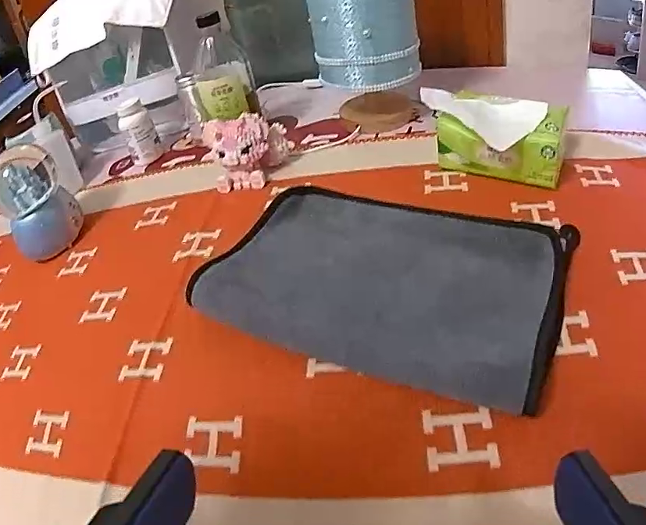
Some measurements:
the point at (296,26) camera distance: 79.7 centimetres.
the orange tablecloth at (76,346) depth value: 43.0 centimetres.
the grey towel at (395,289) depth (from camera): 38.3 centimetres.
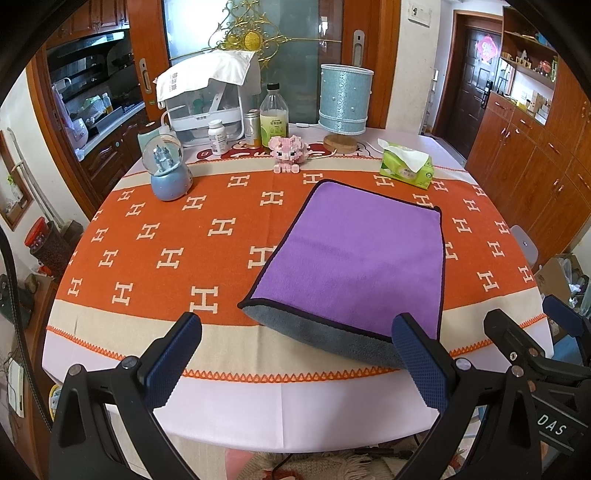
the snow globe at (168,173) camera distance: 42.4 centimetres.
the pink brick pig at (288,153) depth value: 48.7 centimetres.
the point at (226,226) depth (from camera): 41.5 centimetres.
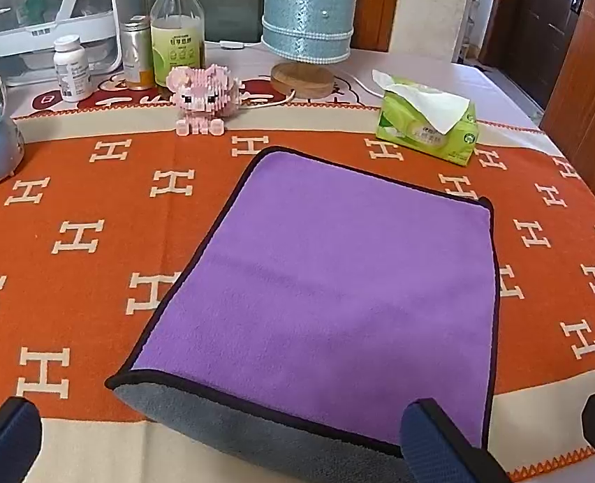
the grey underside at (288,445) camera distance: 26.6 centimetres.
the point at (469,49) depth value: 301.9 centimetres.
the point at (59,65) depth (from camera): 52.1 centimetres.
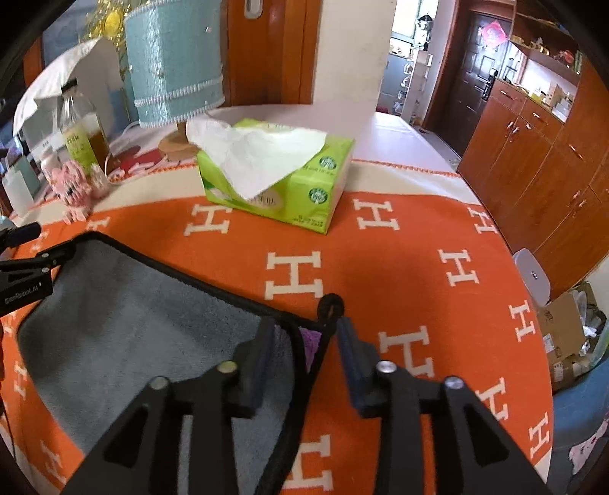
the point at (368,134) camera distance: 36.3 centimetres.
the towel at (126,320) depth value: 14.6 centimetres.
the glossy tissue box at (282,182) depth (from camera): 17.5 centimetres.
